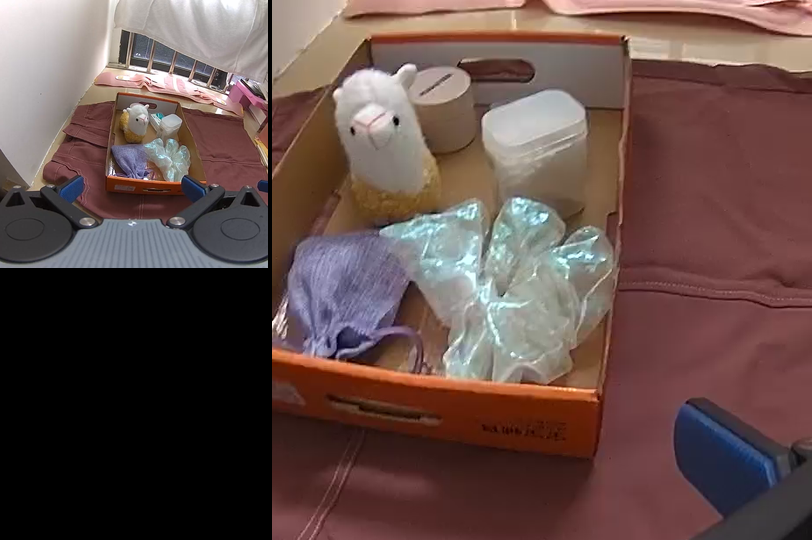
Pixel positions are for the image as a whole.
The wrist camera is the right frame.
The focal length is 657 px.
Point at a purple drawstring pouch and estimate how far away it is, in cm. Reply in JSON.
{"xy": [347, 295], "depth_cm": 38.0}
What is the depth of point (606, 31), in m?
0.63
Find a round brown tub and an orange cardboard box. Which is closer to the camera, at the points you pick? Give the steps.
Round brown tub: pixel (447, 105), depth ~ 48.9 cm
Orange cardboard box: pixel (395, 396), depth ~ 30.8 cm
Comparison: 30.8 < 48.9
Answer: orange cardboard box
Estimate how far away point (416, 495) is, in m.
0.33
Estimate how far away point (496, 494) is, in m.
0.32
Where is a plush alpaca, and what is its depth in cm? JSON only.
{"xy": [381, 145], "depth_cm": 38.5}
